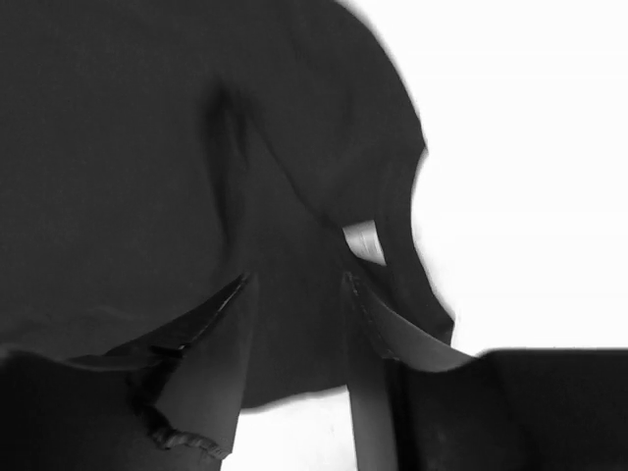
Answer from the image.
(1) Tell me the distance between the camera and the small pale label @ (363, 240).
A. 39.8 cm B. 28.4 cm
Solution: B
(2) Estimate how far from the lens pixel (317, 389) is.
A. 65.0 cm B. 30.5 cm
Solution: B
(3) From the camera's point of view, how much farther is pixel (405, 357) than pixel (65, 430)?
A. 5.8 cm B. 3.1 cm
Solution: B
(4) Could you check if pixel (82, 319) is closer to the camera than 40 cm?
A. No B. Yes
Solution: B
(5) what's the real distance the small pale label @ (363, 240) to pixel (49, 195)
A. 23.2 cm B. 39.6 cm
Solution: A
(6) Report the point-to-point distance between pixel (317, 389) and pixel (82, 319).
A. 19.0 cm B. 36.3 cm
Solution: A
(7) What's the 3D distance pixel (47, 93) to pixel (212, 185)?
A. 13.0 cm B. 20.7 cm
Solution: A
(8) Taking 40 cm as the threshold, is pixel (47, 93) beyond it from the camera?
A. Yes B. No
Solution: B
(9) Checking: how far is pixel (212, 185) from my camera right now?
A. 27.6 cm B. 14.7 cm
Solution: A
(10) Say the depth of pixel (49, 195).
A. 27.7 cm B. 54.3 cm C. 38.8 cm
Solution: A
